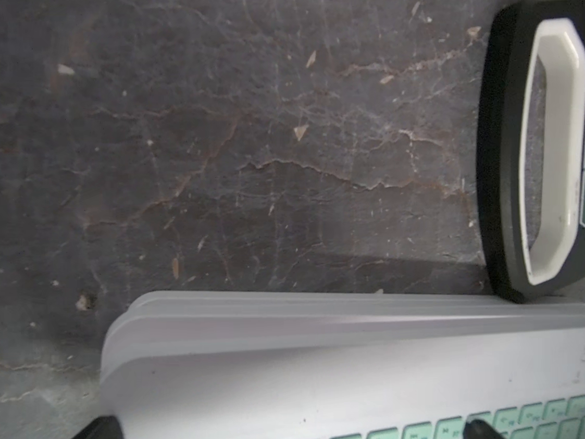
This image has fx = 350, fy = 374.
| sensor-to-spot at pixel [261, 399] distance | 11.1 cm. |
| nearer item, the spot at pixel [480, 226] vs the spot at pixel [214, 104] | The spot at pixel [214, 104]. |
| distance the spot at pixel [581, 394] to the spot at pixel [77, 404] | 23.4 cm. |
